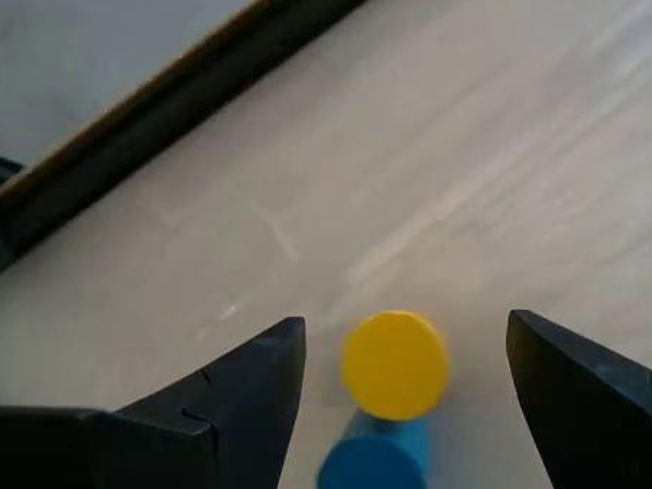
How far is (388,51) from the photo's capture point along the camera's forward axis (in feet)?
0.654

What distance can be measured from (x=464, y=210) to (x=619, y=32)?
9.6cm

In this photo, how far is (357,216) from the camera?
0.632 ft

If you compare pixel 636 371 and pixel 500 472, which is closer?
pixel 636 371

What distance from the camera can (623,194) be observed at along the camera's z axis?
0.574ft

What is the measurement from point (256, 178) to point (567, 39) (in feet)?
0.460

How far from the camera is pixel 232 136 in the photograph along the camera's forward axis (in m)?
0.207

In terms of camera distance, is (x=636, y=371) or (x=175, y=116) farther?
(x=175, y=116)

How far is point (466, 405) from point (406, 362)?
0.069 meters

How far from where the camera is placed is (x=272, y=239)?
0.649ft

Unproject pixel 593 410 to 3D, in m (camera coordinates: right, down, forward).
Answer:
(0.042, 0.026, 0.070)

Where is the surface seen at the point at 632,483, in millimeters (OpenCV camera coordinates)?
(42, 33, 61)

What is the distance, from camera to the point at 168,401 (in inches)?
2.52

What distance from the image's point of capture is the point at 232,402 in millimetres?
63

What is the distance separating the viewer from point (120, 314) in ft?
0.677

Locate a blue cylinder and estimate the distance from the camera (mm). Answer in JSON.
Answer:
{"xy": [373, 469], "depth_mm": 122}

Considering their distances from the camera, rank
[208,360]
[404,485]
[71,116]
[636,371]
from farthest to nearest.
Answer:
[71,116] → [208,360] → [404,485] → [636,371]

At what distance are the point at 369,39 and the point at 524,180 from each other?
0.089 meters

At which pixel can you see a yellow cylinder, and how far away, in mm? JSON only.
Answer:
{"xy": [395, 365], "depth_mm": 123}
